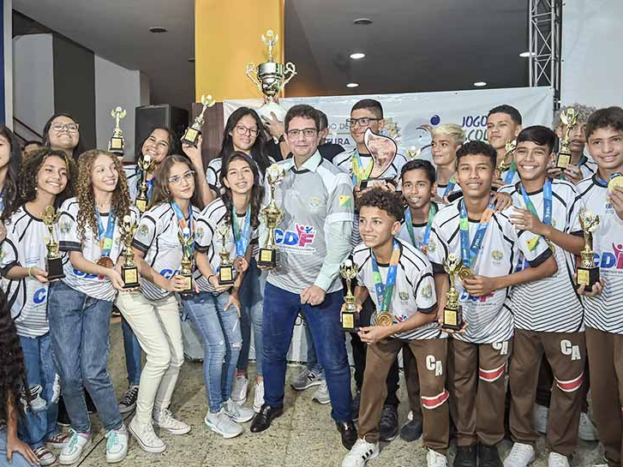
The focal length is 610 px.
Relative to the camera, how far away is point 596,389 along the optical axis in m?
2.91

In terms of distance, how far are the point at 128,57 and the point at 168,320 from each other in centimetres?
807

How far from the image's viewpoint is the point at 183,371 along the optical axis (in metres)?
4.55

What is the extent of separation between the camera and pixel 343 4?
7.28 metres

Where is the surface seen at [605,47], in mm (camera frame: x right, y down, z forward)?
(2531, -1604, 5383)

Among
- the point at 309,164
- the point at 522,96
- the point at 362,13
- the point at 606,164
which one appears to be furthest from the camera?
the point at 362,13

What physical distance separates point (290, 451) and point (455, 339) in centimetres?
108

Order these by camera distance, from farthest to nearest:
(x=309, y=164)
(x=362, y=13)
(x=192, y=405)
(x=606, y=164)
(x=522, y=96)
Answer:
(x=362, y=13)
(x=522, y=96)
(x=192, y=405)
(x=309, y=164)
(x=606, y=164)

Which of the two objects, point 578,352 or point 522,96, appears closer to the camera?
point 578,352

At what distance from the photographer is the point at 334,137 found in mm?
5134

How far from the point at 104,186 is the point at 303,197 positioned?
3.42 ft

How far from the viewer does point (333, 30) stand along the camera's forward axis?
8.36m

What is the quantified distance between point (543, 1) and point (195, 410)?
4.74 m

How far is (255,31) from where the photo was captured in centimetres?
630

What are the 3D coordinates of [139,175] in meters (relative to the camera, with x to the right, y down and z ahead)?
(-1.16, -0.39, 4.08)

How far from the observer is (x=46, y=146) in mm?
3617

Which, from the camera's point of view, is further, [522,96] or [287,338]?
[522,96]

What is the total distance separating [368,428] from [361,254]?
2.94 feet

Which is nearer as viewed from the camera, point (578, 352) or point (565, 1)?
point (578, 352)

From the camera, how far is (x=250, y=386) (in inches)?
164

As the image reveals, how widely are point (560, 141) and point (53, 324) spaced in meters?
2.76

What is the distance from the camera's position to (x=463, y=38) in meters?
8.86

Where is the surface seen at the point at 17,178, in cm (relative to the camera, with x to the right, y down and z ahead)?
(-151, -28, 309)
